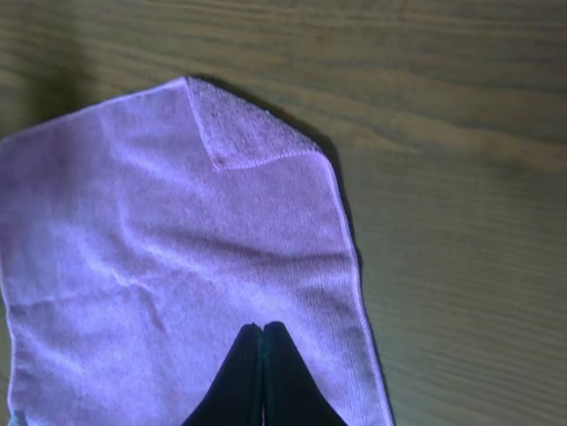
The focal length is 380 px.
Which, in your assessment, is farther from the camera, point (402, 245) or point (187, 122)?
point (187, 122)

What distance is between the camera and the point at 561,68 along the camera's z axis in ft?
0.753

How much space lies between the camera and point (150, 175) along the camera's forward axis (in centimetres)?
29.1

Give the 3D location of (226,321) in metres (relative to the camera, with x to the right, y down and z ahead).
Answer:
(-0.041, 0.078, 0.273)

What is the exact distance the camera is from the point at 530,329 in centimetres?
22.9

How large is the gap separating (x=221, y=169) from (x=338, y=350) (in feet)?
0.486

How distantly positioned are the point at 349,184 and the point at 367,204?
1.8cm

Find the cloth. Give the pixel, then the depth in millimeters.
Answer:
[155,237], 289 millimeters

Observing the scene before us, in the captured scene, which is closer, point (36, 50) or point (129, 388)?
point (129, 388)

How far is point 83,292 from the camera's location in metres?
0.303

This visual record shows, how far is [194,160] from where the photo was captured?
28.3 cm

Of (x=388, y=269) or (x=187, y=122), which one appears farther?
(x=187, y=122)

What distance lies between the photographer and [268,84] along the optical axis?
271 millimetres

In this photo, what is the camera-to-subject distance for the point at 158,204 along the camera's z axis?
0.289 metres

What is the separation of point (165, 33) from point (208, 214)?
147mm

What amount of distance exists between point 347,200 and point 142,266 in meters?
0.163

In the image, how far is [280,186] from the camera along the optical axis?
0.267m

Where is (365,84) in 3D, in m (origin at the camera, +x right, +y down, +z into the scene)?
(0.054, -0.084, 0.256)
